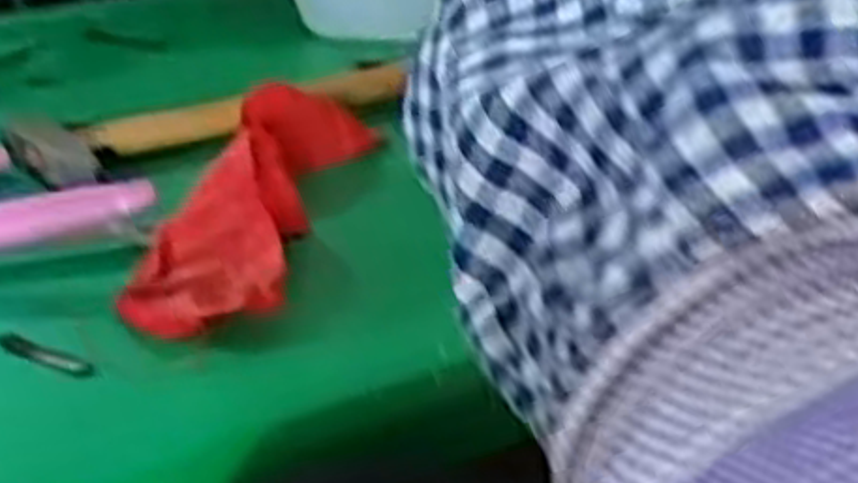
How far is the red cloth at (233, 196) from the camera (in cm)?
57.6
